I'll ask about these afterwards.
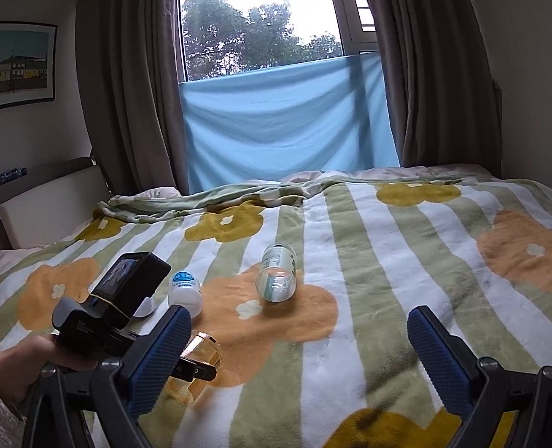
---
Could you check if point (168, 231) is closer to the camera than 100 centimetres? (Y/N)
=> Y
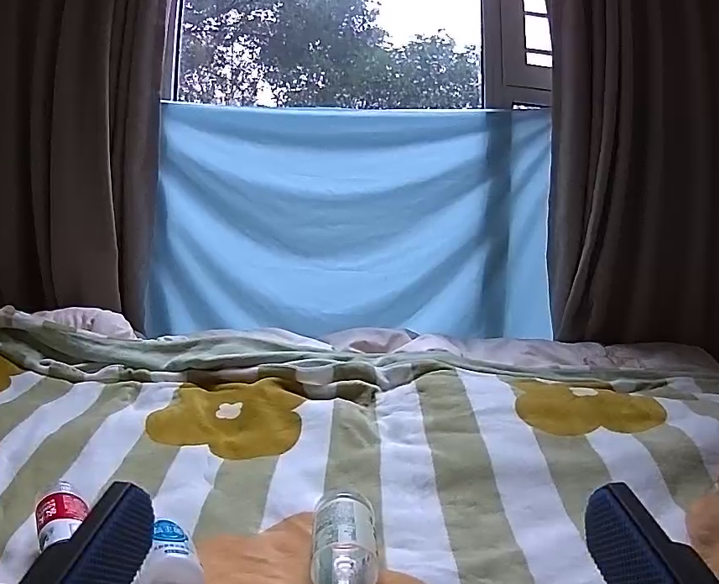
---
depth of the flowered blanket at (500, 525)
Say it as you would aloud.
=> fifty centimetres
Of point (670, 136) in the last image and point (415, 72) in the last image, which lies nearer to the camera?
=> point (670, 136) in the last image
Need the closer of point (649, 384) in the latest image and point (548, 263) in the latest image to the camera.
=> point (649, 384) in the latest image
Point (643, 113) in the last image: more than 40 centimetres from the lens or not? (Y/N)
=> Y
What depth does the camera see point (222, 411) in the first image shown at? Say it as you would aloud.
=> twenty-two centimetres
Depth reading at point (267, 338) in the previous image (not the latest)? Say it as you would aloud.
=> thirty-three centimetres
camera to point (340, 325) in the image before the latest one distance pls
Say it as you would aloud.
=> thirty-two centimetres
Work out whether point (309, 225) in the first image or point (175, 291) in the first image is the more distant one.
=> point (309, 225) in the first image
